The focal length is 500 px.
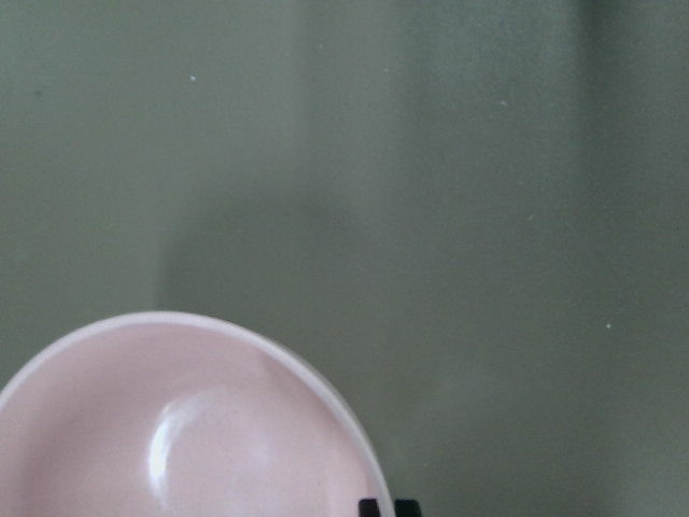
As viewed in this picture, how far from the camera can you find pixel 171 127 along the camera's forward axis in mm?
260

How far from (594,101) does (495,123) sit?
0.130 feet

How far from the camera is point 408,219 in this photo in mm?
225

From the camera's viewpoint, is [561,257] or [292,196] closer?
[561,257]

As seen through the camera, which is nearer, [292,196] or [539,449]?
[539,449]

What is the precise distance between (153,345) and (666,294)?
0.661ft

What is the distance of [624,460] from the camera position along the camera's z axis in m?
0.20

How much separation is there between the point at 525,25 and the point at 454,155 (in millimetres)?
62

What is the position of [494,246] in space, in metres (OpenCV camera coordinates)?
(0.064, -0.005, 0.215)

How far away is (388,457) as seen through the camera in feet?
0.74

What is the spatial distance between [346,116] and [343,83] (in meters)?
0.02

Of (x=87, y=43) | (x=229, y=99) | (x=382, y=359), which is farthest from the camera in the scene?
(x=87, y=43)

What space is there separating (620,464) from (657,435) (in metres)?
0.02

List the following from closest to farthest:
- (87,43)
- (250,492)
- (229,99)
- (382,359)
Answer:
1. (250,492)
2. (382,359)
3. (229,99)
4. (87,43)

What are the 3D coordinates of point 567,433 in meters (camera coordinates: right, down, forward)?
(0.092, 0.073, 0.206)

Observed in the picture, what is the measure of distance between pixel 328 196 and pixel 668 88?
0.15 metres

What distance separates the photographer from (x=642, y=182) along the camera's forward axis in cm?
19.9

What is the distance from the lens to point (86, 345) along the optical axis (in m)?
0.18

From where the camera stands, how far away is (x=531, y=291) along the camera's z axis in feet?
0.69

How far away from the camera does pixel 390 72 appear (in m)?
0.23

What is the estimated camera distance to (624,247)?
0.20 m

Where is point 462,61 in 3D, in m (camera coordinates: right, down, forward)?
(0.051, -0.086, 0.219)
